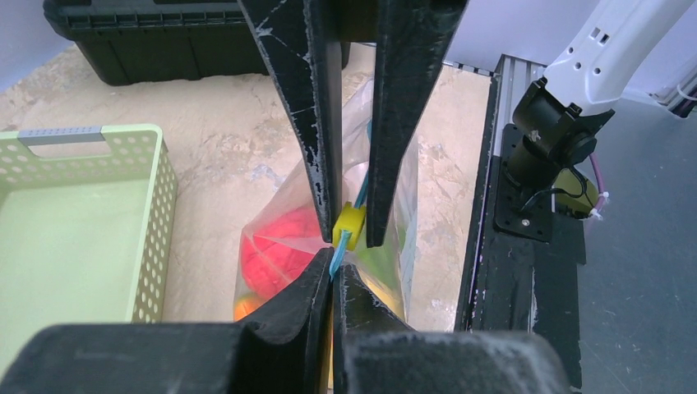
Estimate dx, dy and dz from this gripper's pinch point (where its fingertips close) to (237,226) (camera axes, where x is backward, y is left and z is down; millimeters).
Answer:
(-275, 131, 8)

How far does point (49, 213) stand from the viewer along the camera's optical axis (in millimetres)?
410

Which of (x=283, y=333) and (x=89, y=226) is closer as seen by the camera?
(x=283, y=333)

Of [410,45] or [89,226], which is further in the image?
[89,226]

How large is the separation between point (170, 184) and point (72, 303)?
0.15m

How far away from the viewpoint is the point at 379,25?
8.2cm

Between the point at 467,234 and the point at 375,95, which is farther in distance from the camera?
the point at 467,234

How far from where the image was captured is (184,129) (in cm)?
50.6

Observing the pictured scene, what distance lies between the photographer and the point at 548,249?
42.7cm

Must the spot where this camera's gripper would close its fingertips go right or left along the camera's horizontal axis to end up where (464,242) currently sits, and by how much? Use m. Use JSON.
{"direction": "right", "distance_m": 0.144}

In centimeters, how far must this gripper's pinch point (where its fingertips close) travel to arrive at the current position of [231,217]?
31.4

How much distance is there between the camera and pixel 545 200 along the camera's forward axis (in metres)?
0.47

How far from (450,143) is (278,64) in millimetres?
473

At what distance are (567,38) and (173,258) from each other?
2.311ft

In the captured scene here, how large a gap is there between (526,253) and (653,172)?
273mm

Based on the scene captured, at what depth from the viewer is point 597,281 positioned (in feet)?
1.33

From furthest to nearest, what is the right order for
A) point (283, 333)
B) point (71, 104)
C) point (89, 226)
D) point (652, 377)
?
point (71, 104) → point (89, 226) → point (652, 377) → point (283, 333)

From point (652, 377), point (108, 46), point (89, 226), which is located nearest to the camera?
point (652, 377)

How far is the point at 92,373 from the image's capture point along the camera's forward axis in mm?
30

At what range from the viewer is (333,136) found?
105 millimetres

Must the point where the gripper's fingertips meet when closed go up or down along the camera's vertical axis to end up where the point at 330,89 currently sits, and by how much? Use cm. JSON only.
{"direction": "up", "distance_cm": 5.4}

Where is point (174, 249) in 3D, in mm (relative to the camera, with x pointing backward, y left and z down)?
(-398, 201, 58)

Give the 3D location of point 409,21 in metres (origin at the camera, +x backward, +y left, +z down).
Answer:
(-0.080, -0.013, -0.040)

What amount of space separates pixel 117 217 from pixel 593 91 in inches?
20.80

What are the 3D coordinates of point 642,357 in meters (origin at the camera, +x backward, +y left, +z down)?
(-0.361, -0.298, 0.164)

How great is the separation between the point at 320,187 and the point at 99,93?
589 millimetres

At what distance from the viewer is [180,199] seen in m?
0.44
